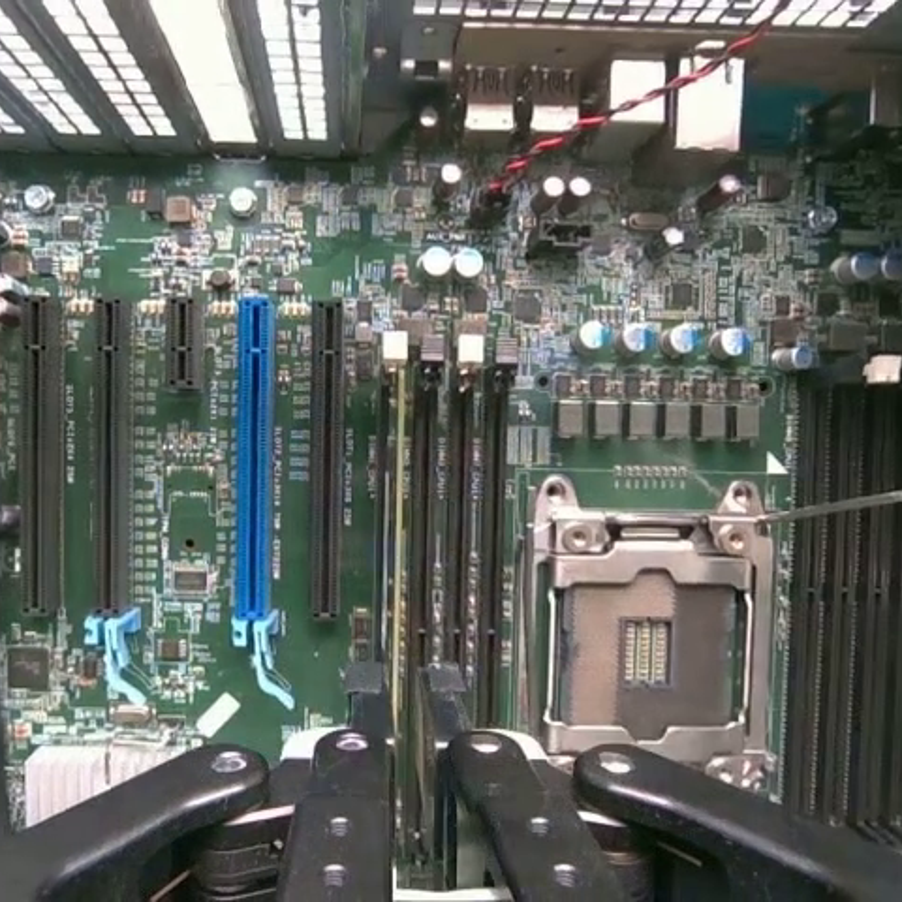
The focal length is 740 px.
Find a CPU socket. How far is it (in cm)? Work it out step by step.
Pixel: (643, 609)
Endpoints: (515, 627), (771, 634)
Apparent size = √((771 - 515)² + (634 - 627)²) = 256 px
True size ≈ 7.7 cm
Distance from the camera = focal length · true size / apparent size = 740 · 7.7 / 256 = 22.3 cm
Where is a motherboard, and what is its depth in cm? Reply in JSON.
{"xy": [322, 418], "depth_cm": 20.8}
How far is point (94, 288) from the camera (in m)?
0.214
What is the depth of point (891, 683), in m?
0.220
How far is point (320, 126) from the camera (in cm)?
19.4
